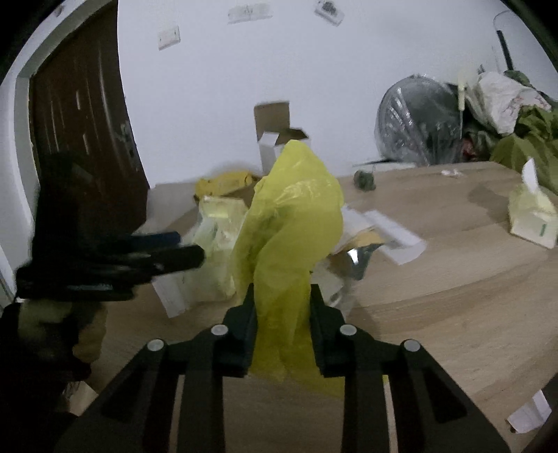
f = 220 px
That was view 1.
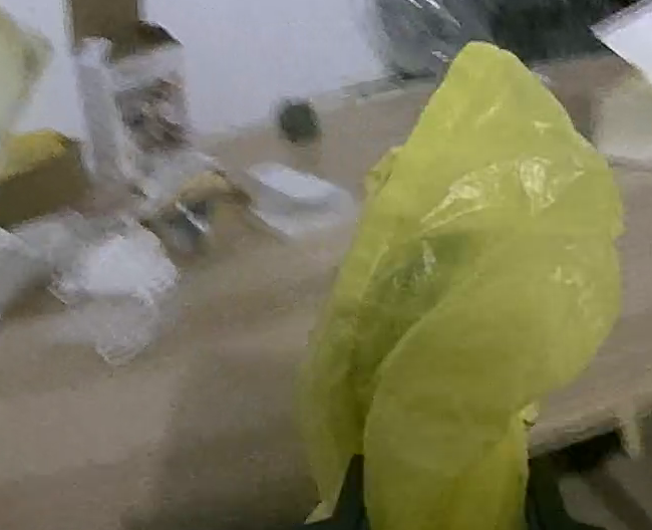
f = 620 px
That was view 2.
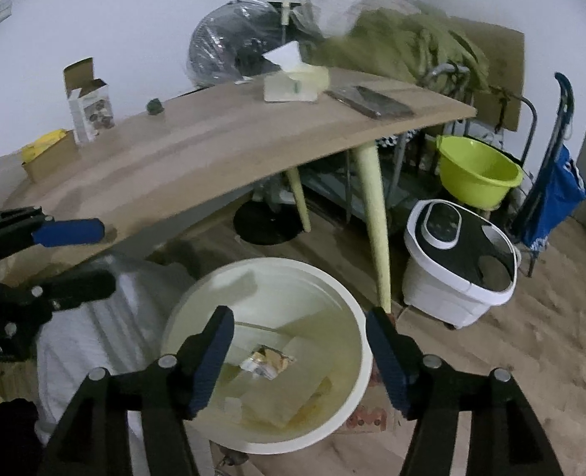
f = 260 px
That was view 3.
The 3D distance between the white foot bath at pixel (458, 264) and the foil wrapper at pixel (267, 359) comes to 605 mm.
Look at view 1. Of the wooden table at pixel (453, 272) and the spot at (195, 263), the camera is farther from the wooden table at pixel (453, 272).
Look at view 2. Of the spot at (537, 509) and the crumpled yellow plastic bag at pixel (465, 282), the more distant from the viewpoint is the crumpled yellow plastic bag at pixel (465, 282).
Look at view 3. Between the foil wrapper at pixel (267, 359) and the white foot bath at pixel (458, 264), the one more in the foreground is the foil wrapper.
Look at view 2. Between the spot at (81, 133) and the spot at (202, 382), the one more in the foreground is the spot at (202, 382).
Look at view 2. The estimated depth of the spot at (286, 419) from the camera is 245 mm.
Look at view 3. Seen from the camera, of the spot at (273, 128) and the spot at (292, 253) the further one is the spot at (292, 253).
